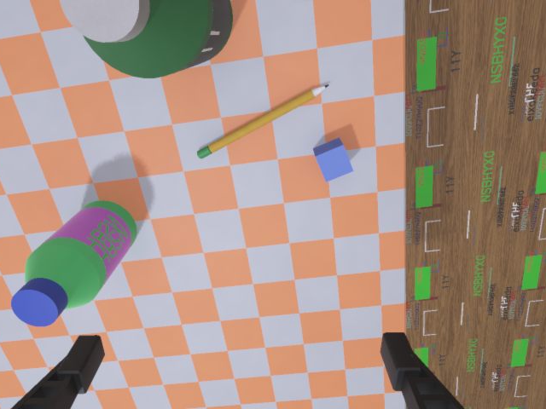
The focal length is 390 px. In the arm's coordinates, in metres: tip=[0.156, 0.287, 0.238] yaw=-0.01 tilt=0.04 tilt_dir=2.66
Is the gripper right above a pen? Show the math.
Pen: at (260, 122)
Where the gripper would land: (265, 154)
Error right in the picture ≈ -0.003 m
Error up in the picture ≈ 0.028 m
Picture right, in the arm's axes = (cos(yaw), sin(yaw)) = (cos(-0.01), sin(-0.01)) = (1.000, -0.010)
Picture up, in the arm's axes = (-sin(yaw), cos(yaw)) = (0.010, 1.000)
Move = error right * picture right + error up * picture up = -0.003 * (1.000, -0.010) + 0.028 * (0.010, 1.000) = (-0.003, 0.028) m
New position = tip + move = (0.156, 0.287) + (-0.003, 0.028) = (0.153, 0.315) m
Length of the move = sqrt((-0.003)^2 + 0.028^2) = 0.028 m
Lined up (within 0.02 m)? 0.028 >= 0.02, so no
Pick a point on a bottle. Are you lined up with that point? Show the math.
Bottle: at (154, 31)
Where the gripper would land: (265, 154)
Error right in the picture ≈ -0.043 m
Error up in the picture ≈ 0.093 m
Picture right, in the arm's axes = (cos(yaw), sin(yaw)) = (cos(-0.01), sin(-0.01)) = (1.000, -0.010)
Picture up, in the arm's axes = (-sin(yaw), cos(yaw)) = (0.010, 1.000)
Move = error right * picture right + error up * picture up = -0.043 * (1.000, -0.010) + 0.093 * (0.010, 1.000) = (-0.042, 0.093) m
New position = tip + move = (0.156, 0.287) + (-0.042, 0.093) = (0.114, 0.380) m
Length of the move = sqrt((-0.042)^2 + 0.093^2) = 0.102 m
Lined up (within 0.02 m)? 0.102 >= 0.02, so no
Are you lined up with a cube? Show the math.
Cube: at (333, 159)
Where the gripper would land: (265, 154)
Error right in the picture ≈ 0.053 m
Error up in the picture ≈ 0.003 m
Picture right, in the arm's axes = (cos(yaw), sin(yaw)) = (cos(-0.01), sin(-0.01)) = (1.000, -0.010)
Picture up, in the arm's axes = (-sin(yaw), cos(yaw)) = (0.010, 1.000)
Move = error right * picture right + error up * picture up = 0.053 * (1.000, -0.010) + 0.003 * (0.010, 1.000) = (0.053, 0.002) m
New position = tip + move = (0.156, 0.287) + (0.053, 0.002) = (0.209, 0.289) m
Length of the move = sqrt(0.053^2 + 0.002^2) = 0.053 m
Lined up (within 0.02 m)? 0.053 >= 0.02, so no
